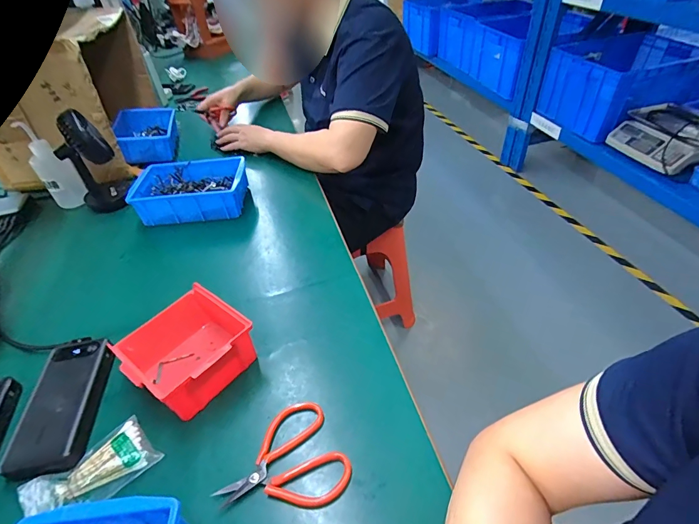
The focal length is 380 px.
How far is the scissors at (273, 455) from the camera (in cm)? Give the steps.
Edges: (213, 492), (343, 492)
Actual size across the view: about 13.0 cm
Size in pixels = 343 - 213 = 130 px
Depth = focal length * actual size / size in pixels = 380 * 13.0 / 130 = 38.0 cm
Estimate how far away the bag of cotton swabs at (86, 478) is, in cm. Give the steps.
Edges: (24, 516), (148, 438)
Actual size across the view: about 14.5 cm
Size in pixels = sqrt((148 - 24)^2 + (516 - 438)^2) = 146 px
Depth = focal length * actual size / size in pixels = 380 * 14.5 / 146 = 37.7 cm
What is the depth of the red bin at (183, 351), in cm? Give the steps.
Edges: (138, 387), (228, 304)
Actual size across the view: about 14.9 cm
Size in pixels = sqrt((228 - 138)^2 + (387 - 304)^2) = 122 px
Depth = focal length * actual size / size in pixels = 380 * 14.9 / 122 = 46.4 cm
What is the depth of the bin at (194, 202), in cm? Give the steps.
Edges: (125, 198), (248, 186)
Actual size across the view: about 24.6 cm
Size in pixels = sqrt((248 - 125)^2 + (198 - 186)^2) = 124 px
Depth = focal length * actual size / size in pixels = 380 * 24.6 / 124 = 75.4 cm
